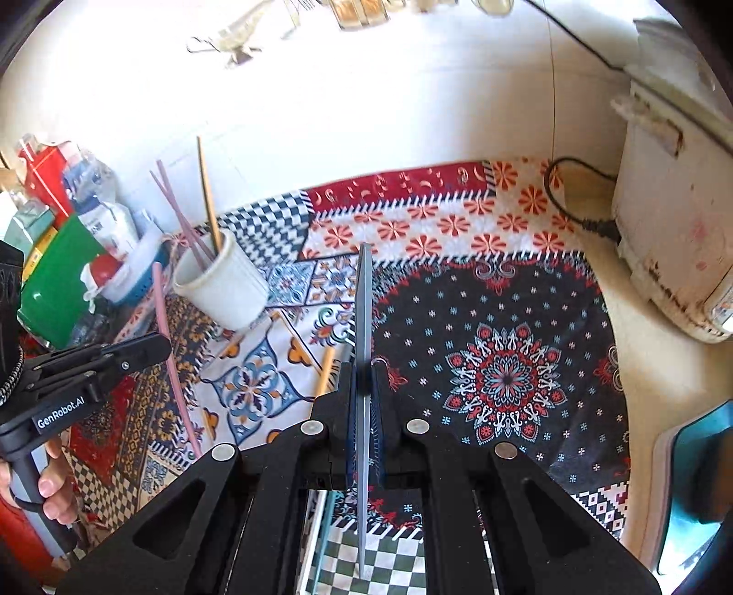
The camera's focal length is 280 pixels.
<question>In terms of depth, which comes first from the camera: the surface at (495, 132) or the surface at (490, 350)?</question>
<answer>the surface at (490, 350)</answer>
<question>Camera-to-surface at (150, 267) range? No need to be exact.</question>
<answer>approx. 414 millimeters</answer>
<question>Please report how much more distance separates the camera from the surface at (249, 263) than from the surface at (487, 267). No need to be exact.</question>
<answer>approx. 42 millimeters</answer>
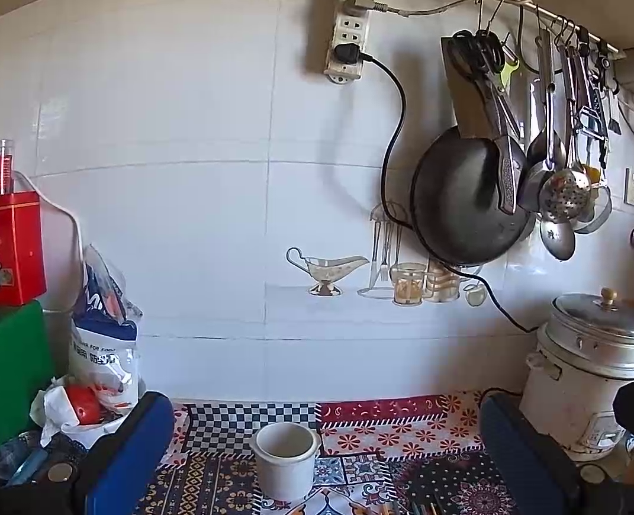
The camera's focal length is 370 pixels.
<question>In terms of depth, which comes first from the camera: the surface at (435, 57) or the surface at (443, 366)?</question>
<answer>the surface at (435, 57)</answer>
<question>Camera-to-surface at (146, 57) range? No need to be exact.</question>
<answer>approx. 491 millimeters</answer>
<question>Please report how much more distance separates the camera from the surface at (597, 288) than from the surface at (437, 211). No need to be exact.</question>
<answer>approx. 137 millimeters</answer>
